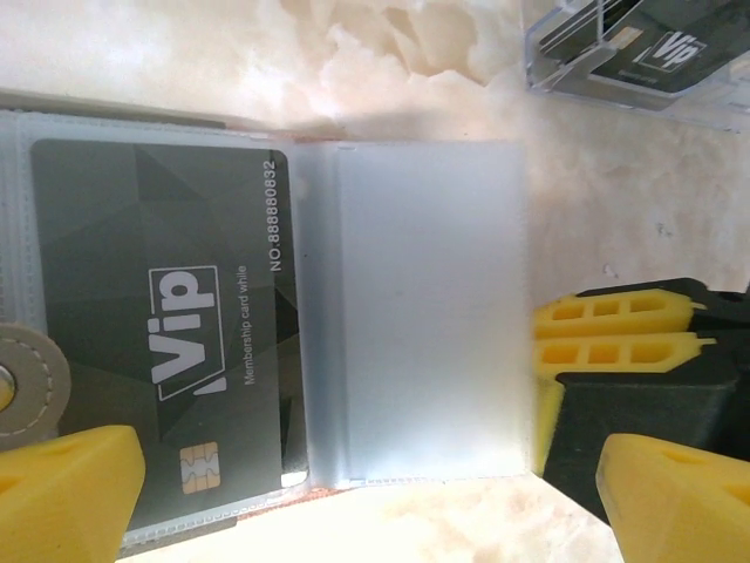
Q: Is the dark VIP card at [164, 317] right of the gripper or left of it?
A: Left.
Q: How far is the dark VIP card at [164, 317] beyond where the jaws currently end, along the gripper axis?
A: ~2.2 centimeters.
